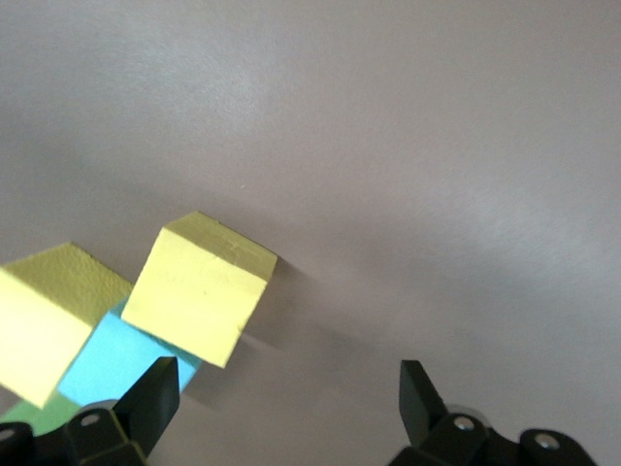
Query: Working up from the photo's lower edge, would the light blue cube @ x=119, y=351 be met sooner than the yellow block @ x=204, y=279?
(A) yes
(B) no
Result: (A)
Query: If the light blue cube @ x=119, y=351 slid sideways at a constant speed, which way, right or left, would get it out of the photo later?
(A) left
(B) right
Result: (B)
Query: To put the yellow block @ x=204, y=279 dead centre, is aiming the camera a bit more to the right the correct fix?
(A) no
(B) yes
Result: (A)
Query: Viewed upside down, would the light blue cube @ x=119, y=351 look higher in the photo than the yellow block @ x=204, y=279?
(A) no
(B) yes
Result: (B)
